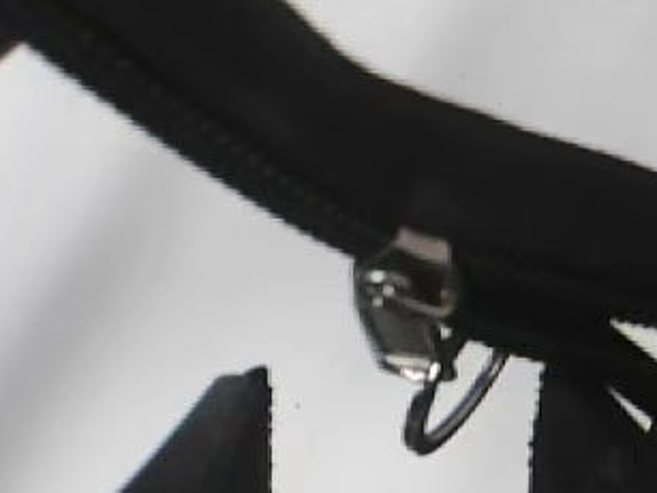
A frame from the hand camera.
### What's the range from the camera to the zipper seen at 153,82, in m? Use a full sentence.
In camera coordinates, the zipper seen at 153,82 has a depth of 0.084 metres.

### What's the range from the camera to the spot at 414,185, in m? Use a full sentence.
In camera coordinates, the spot at 414,185 has a depth of 0.096 metres.

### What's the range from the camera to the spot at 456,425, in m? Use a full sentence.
In camera coordinates, the spot at 456,425 has a depth of 0.322 metres.

